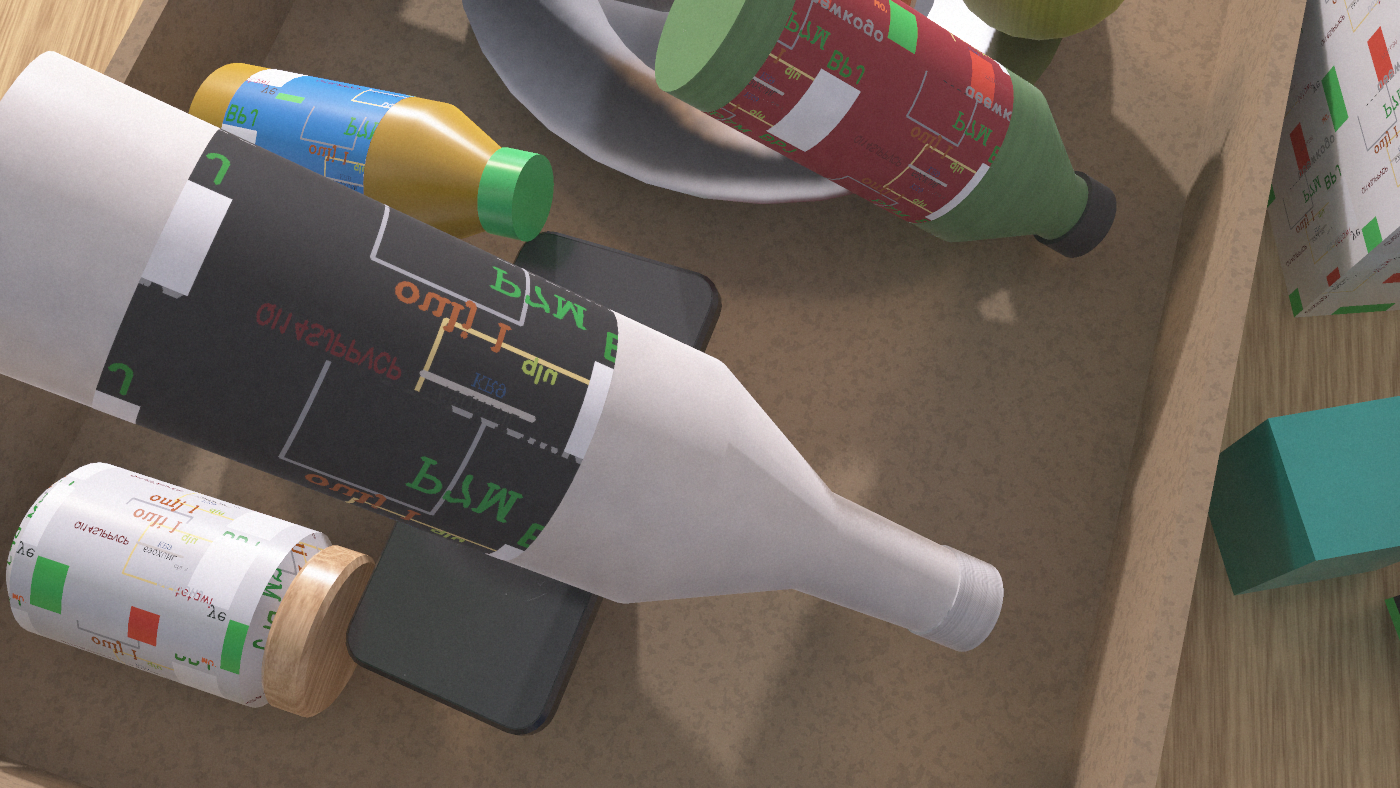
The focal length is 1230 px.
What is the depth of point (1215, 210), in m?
0.444
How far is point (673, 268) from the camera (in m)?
0.413
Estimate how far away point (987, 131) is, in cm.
40.9
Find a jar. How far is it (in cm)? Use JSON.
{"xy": [188, 588], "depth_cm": 38.9}
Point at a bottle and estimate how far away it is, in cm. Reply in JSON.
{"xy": [385, 148], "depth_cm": 40.9}
